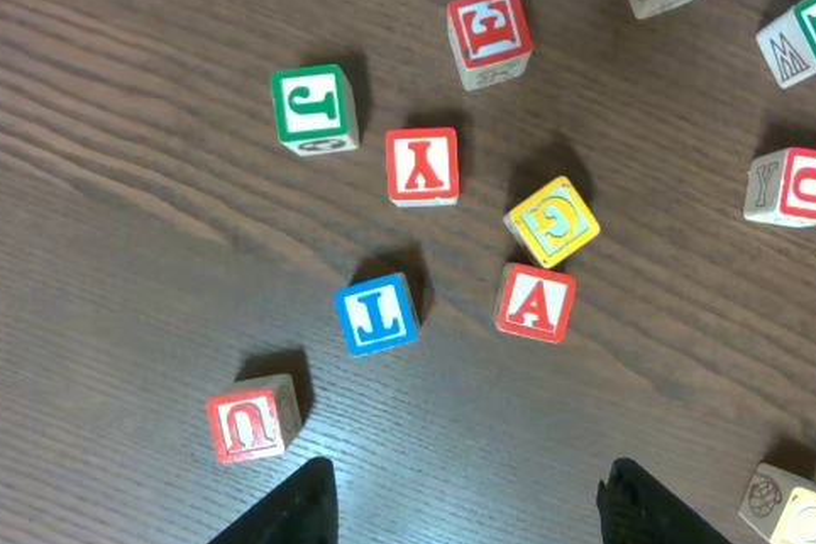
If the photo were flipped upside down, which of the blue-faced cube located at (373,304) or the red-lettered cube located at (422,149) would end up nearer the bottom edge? the red-lettered cube
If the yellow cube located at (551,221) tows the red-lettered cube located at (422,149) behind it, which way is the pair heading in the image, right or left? right
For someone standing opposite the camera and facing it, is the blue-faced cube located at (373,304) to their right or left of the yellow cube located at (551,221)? right
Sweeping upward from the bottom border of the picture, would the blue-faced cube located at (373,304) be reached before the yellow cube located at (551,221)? yes
